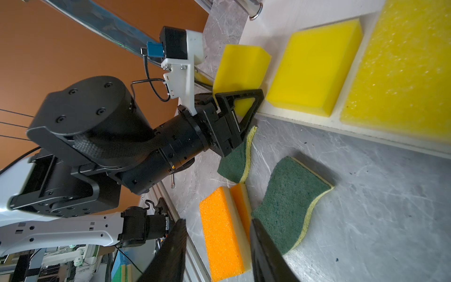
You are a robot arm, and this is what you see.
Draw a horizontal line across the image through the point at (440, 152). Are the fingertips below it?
yes

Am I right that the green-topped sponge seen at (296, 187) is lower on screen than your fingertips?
no

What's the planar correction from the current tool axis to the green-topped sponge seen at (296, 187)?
0.107 m to the right; 0.069 m down

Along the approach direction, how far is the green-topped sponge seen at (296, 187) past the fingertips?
~0.102 m

